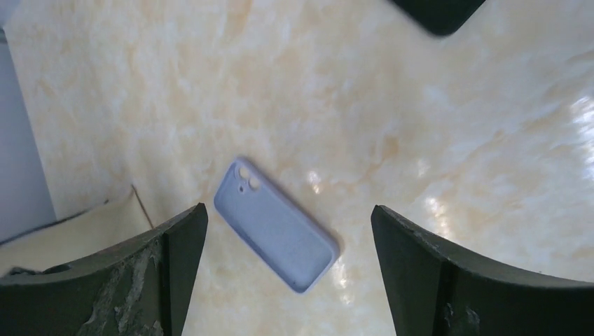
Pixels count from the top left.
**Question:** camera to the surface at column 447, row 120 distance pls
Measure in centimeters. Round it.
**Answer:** ~23 centimeters

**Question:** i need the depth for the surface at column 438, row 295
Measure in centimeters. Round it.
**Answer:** ~8 centimeters

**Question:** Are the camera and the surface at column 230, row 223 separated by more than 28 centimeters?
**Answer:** yes

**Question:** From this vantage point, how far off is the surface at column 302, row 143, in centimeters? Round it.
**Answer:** ~30 centimeters

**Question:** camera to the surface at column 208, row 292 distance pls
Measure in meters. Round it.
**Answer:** ~0.40 meters

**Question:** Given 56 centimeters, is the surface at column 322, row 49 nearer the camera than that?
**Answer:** yes

